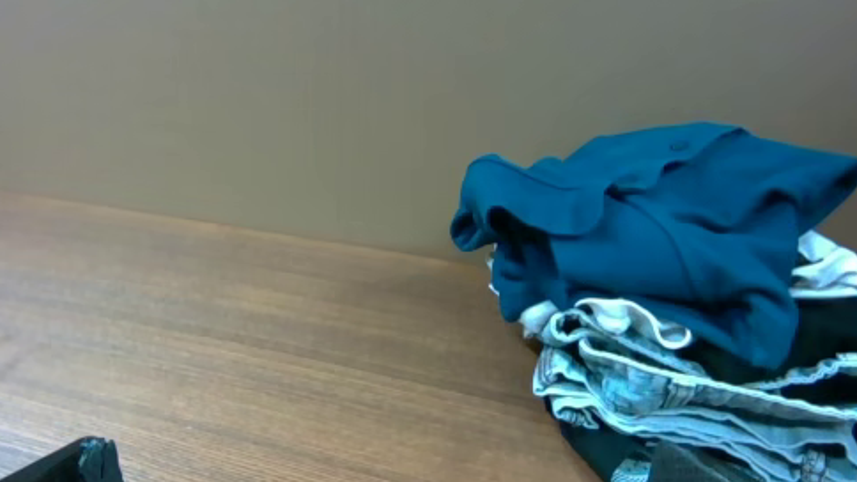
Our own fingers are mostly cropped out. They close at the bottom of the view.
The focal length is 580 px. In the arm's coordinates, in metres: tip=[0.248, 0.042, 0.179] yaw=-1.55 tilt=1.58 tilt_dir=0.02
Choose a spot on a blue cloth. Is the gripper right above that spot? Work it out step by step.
Blue cloth: pixel (661, 222)
Going straight down, the gripper lands: below the image
Offset right in the image ≈ 0.173 m
Offset up in the image ≈ 0.264 m
Image right, in the arm's axes = (cos(yaw), sin(yaw)) = (cos(-1.55), sin(-1.55)) = (0.021, -1.000)
Image up, in the arm's axes = (-sin(yaw), cos(yaw)) = (1.000, 0.021)
Move = offset right * image right + offset up * image up = 0.173 * (0.021, -1.000) + 0.264 * (1.000, 0.021) = (0.268, -0.167) m
Target = tip + move = (0.248, 0.042) + (0.268, -0.167) = (0.516, -0.125) m
Distance to move = sqrt(0.268^2 + (-0.167)^2) = 0.316 m
Lined up (within 0.02 m)? 0.316 >= 0.02, so no
